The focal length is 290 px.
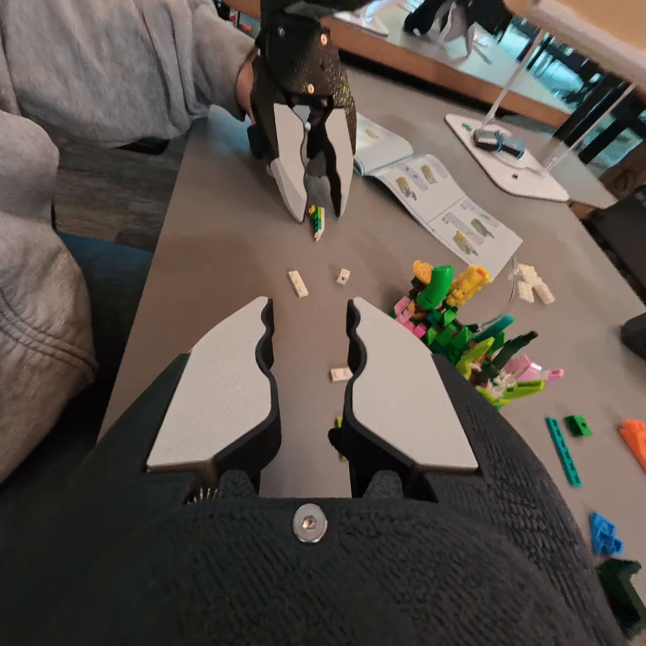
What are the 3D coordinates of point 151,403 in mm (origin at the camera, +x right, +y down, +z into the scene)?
(-45, 21, 75)

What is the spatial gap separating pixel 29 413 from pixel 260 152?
28.2 centimetres

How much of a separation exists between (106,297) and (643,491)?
0.510 meters

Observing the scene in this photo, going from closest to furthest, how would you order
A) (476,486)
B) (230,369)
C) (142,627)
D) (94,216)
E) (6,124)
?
(142,627)
(476,486)
(230,369)
(6,124)
(94,216)

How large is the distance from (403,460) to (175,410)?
5.6 cm

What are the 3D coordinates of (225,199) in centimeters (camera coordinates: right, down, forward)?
(-9.0, -11.4, 26.5)

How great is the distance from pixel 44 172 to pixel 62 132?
0.116m

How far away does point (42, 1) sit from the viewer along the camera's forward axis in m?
0.204

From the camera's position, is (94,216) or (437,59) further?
(94,216)

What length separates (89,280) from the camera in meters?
0.305

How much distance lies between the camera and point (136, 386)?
16.5 centimetres

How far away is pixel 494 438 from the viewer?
0.070 m

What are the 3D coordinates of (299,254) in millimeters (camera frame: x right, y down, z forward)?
(-22, -61, 258)

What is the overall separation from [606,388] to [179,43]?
1.616ft

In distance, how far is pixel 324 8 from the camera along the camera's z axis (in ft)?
0.681

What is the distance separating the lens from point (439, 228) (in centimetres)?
34.7

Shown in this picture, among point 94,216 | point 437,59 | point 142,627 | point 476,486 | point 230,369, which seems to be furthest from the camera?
point 94,216

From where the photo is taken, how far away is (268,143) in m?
0.241

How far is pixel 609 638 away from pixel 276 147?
287 mm

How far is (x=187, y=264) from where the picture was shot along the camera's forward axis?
217 mm

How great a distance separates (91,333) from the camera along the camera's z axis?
248 millimetres

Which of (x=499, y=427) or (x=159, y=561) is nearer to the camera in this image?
(x=159, y=561)

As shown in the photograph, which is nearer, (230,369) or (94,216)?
(230,369)
